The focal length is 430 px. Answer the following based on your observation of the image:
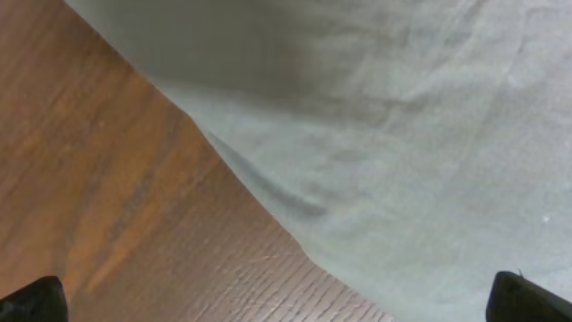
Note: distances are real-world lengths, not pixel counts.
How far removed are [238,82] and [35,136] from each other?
0.13 meters

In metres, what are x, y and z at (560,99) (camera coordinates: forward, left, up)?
(0.191, -0.121, 0.027)

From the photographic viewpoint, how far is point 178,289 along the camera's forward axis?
0.773ft

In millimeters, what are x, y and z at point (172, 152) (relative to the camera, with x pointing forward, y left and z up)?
(233, 62, 5)

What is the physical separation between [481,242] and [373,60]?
9.4cm

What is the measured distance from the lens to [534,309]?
80 mm

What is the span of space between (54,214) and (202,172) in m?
0.09

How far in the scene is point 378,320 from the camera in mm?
230

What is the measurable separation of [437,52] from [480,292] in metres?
0.11

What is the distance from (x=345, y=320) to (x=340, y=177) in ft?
0.29

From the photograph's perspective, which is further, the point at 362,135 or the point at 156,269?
the point at 156,269

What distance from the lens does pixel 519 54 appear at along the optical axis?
0.619 ft

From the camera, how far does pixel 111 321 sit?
0.24 m

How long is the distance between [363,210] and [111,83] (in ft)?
0.50

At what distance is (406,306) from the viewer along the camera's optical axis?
20.4cm

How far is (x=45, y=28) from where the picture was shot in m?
0.23

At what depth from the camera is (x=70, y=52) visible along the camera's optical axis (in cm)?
23.3

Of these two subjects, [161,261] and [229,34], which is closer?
[229,34]

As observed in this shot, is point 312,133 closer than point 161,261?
Yes

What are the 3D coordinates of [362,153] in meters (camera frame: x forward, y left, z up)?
(0.189, -0.033, 0.003)

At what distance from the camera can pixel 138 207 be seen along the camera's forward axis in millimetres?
235
